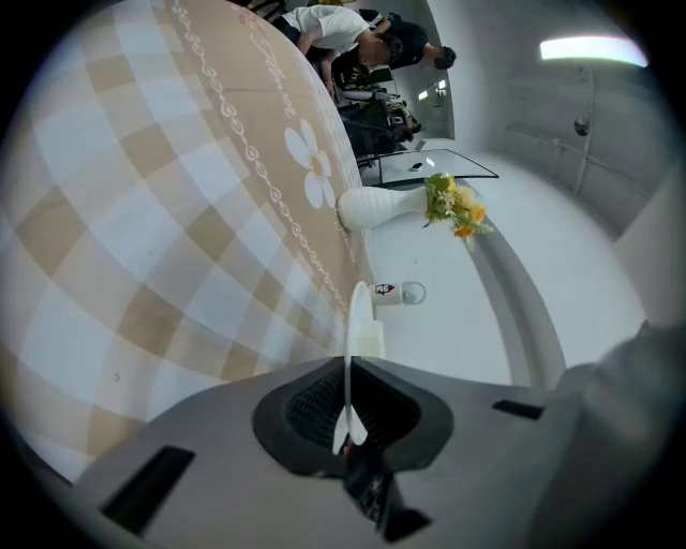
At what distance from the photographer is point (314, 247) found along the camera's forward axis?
9.73 inches

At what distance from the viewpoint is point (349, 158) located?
1.835 ft

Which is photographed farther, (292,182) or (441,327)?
(441,327)

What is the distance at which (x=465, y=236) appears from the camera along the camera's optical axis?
0.905 ft

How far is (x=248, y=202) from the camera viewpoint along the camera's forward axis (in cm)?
12.9

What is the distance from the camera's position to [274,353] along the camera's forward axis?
0.14 meters

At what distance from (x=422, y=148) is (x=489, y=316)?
108.98 inches

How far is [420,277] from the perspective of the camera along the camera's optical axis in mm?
838

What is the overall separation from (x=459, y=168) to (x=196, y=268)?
160.8cm

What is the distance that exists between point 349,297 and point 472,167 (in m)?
1.51

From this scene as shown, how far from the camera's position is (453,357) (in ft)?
1.74

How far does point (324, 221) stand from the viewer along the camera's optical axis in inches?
11.31

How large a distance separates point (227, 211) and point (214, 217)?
14 mm

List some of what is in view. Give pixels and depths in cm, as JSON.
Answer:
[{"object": "mug", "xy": [391, 293], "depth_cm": 56.4}]

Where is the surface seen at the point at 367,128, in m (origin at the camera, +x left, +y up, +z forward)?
(-0.171, 1.131, 0.999)

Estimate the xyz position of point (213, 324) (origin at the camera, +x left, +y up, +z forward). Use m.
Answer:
(0.091, -0.035, 0.092)

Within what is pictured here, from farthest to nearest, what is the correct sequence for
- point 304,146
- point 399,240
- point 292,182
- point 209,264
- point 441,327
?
point 399,240 > point 441,327 > point 304,146 > point 292,182 > point 209,264

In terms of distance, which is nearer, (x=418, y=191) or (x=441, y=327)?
(x=418, y=191)
